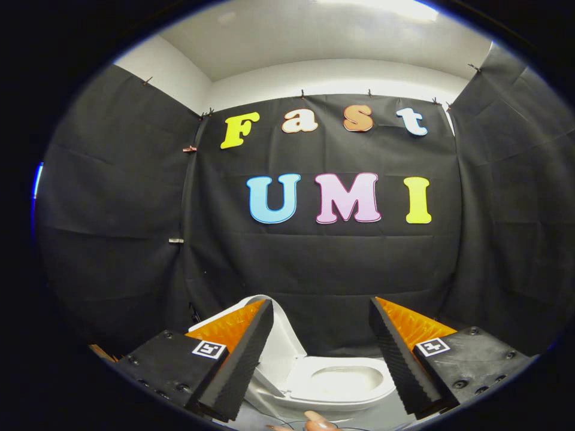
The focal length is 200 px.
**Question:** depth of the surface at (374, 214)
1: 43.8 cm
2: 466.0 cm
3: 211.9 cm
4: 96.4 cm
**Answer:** 4

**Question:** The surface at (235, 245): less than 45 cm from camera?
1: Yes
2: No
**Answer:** 2

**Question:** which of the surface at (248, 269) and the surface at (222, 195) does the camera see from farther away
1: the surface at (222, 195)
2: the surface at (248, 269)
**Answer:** 1

